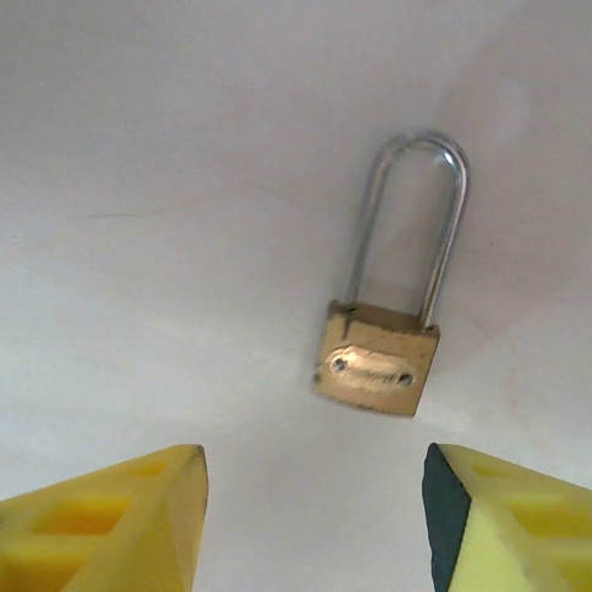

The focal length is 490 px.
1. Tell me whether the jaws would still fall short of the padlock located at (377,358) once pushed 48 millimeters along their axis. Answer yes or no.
no
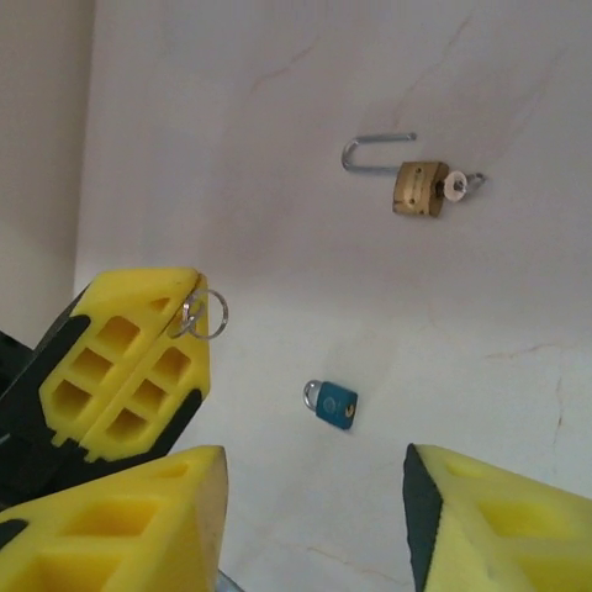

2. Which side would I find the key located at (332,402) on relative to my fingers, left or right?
right
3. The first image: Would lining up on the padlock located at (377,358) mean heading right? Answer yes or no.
yes
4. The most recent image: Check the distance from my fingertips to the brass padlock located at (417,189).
204 millimeters
